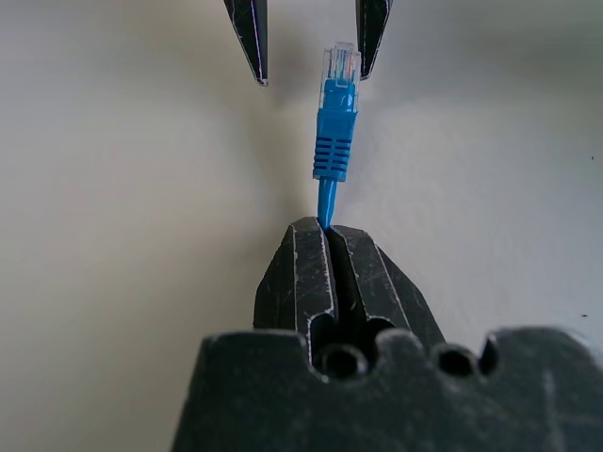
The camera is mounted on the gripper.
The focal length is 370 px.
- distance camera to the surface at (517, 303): 9.5 centimetres
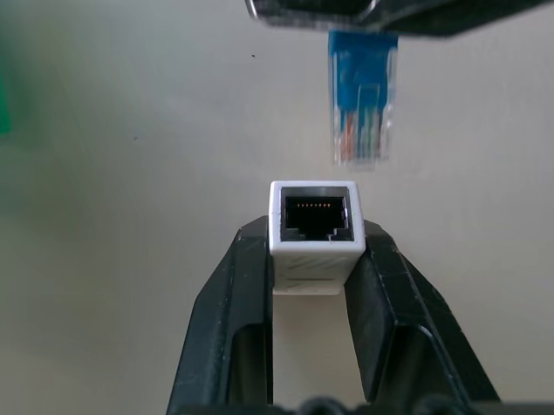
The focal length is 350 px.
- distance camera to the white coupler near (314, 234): 8.2 centimetres
